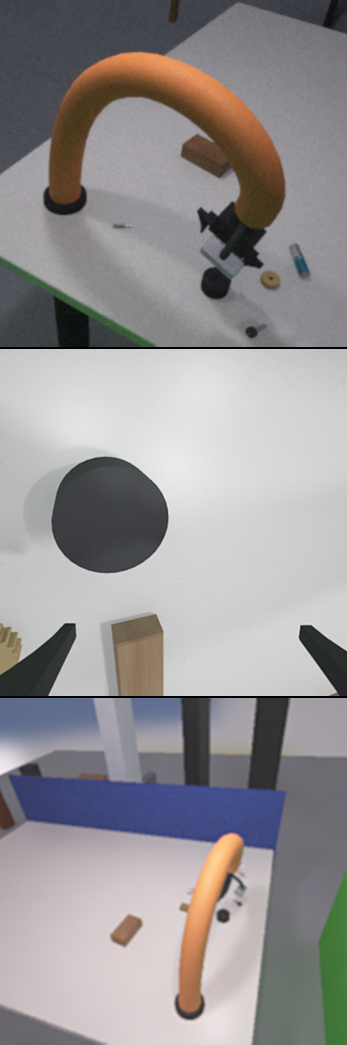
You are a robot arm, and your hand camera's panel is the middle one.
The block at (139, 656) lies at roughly 166 millimeters from the camera.
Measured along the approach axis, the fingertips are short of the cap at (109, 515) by 27 millimeters.
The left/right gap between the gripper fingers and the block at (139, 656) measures 26 millimeters to the left.
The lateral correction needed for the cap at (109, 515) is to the left.
